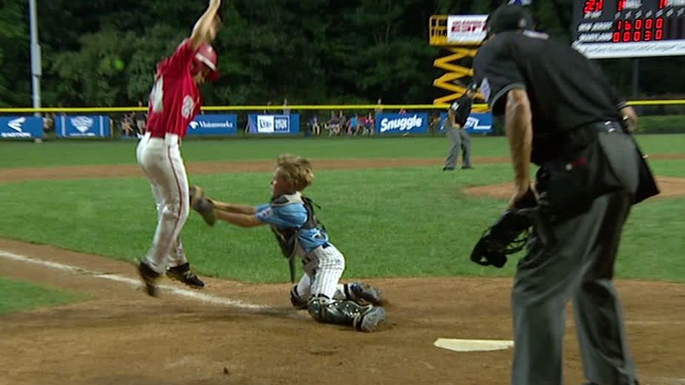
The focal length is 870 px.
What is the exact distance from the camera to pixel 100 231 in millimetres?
10781

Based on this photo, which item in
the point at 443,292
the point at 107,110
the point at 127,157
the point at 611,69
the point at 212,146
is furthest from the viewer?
the point at 611,69

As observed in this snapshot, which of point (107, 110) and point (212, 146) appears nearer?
point (212, 146)

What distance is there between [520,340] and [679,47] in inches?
1219

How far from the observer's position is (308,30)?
5200 centimetres

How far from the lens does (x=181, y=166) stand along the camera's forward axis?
639 centimetres

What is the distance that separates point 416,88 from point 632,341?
45.5 metres

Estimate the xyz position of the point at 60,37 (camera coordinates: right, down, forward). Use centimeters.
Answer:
(-1680, -924, 5206)

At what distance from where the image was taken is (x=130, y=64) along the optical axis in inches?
1860

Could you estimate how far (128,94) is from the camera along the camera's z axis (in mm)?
47031

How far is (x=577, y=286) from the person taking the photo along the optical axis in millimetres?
4238

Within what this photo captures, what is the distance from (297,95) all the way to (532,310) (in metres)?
46.8

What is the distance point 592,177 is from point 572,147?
0.53 feet

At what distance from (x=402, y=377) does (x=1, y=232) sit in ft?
24.9

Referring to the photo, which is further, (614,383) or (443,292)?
(443,292)

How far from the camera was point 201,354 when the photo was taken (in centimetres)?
514

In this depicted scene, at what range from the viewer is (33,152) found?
27.9 metres

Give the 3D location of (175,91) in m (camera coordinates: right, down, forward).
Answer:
(-1.20, -0.73, 6.28)

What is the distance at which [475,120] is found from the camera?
36156mm

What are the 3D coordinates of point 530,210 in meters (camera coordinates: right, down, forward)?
(0.87, 0.08, 4.03)

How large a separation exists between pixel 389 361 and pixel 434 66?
45.2 m

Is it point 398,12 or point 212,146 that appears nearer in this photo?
point 212,146

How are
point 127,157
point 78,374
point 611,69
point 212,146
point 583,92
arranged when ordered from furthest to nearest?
point 611,69, point 212,146, point 127,157, point 78,374, point 583,92
